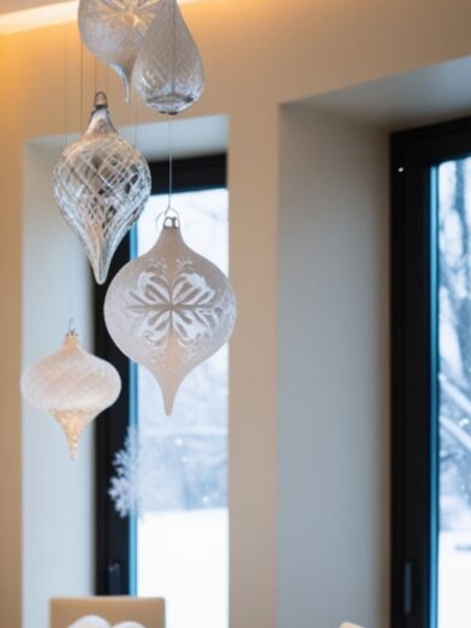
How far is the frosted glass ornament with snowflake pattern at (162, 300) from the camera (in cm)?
224.2
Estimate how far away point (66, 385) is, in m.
2.982
